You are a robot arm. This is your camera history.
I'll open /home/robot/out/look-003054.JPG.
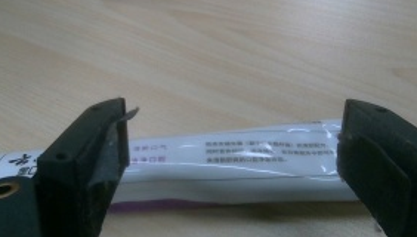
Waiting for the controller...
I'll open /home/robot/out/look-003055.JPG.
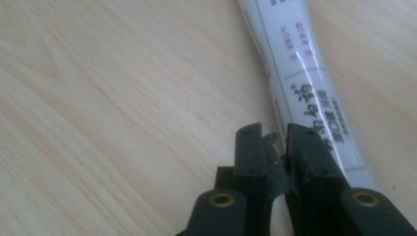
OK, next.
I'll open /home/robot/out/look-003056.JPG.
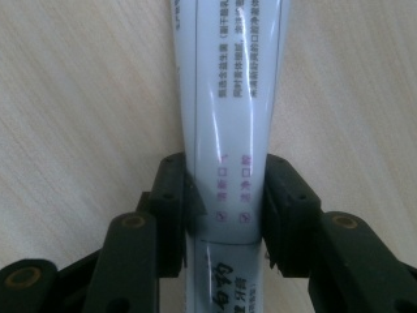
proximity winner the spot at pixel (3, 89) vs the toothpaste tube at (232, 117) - the toothpaste tube at (232, 117)
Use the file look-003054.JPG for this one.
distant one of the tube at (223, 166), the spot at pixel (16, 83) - the spot at pixel (16, 83)
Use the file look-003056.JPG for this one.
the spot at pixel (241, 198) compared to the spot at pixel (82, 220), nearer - the spot at pixel (241, 198)
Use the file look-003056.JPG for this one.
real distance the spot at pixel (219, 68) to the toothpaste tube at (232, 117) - 1.3 cm
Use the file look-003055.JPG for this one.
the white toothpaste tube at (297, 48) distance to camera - 13.3 cm
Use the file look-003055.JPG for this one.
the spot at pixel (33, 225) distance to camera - 13.8 cm
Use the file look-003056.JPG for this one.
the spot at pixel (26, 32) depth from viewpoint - 9.6 cm
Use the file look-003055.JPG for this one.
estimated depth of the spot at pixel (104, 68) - 17.0 cm
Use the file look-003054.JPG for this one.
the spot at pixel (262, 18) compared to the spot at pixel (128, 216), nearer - the spot at pixel (128, 216)
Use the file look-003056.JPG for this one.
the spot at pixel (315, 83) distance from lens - 11.7 cm
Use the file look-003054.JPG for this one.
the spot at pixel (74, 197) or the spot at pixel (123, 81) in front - the spot at pixel (74, 197)
